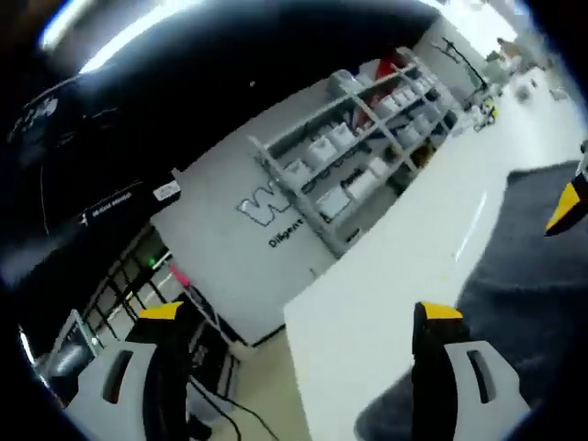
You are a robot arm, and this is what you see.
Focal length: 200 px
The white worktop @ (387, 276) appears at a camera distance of 52.7 centimetres.
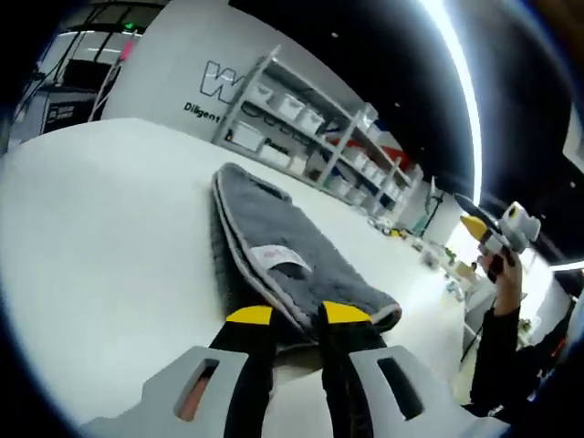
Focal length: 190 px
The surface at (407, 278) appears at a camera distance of 44.2 centimetres.
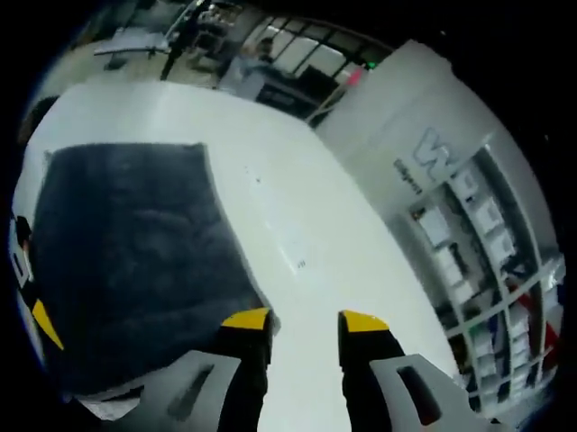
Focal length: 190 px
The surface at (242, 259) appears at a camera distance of 25.2 centimetres.
